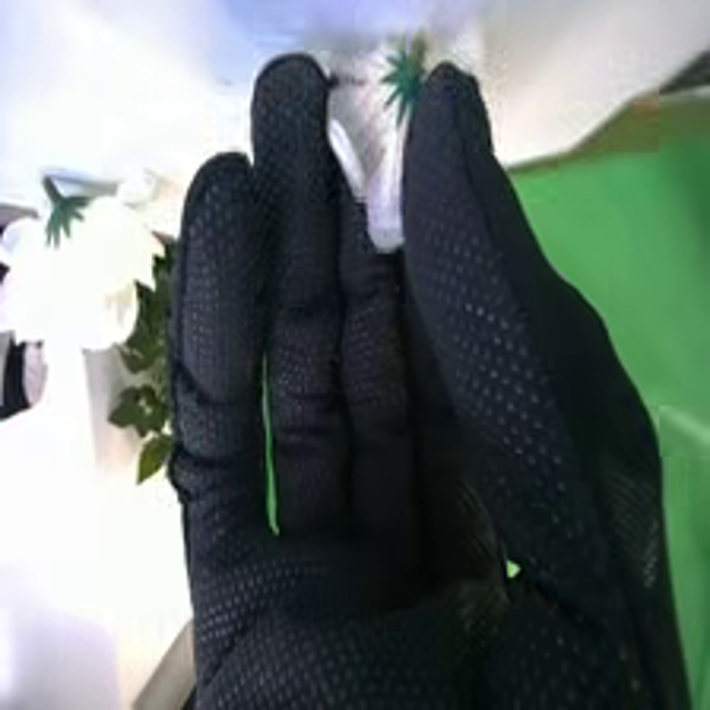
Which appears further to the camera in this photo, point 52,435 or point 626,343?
point 52,435

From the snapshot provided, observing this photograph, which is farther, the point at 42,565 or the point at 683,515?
the point at 42,565

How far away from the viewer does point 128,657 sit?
2792 mm

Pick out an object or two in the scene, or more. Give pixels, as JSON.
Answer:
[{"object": "white flower", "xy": [385, 182]}]

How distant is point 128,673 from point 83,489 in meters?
0.90

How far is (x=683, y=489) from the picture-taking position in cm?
100.1

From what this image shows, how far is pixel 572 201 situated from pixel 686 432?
0.47m

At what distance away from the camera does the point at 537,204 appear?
1063 mm

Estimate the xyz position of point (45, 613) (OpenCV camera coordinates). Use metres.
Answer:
(-2.358, 1.108, 2.684)

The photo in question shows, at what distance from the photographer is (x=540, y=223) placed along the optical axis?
41.98 inches

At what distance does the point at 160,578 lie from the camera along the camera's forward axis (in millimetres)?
3111

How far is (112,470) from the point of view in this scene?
2.67 metres

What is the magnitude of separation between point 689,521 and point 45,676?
12.777 feet

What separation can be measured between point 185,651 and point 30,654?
1136 millimetres

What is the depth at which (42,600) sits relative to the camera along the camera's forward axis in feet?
8.78

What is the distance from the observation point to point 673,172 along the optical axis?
94.7 centimetres

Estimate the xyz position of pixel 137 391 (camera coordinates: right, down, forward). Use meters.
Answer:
(-1.676, 0.166, 2.706)
